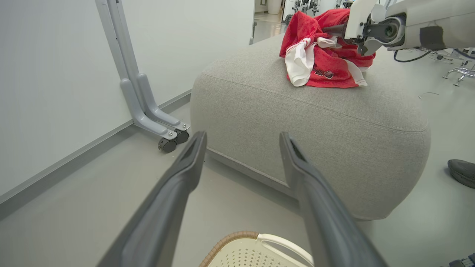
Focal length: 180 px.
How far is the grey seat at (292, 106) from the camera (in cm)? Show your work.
Real size ≈ 50.1 cm
Endpoints: (202, 72), (427, 159)
Size in the image = sqrt((427 - 202)^2 + (159 - 72)^2) = 241 px
Distance from the camera = focal length * real size / size in the image = 180 * 50.1 / 241 = 37.4 cm
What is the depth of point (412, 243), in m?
0.457
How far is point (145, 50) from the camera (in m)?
0.654
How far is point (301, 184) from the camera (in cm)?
8.0
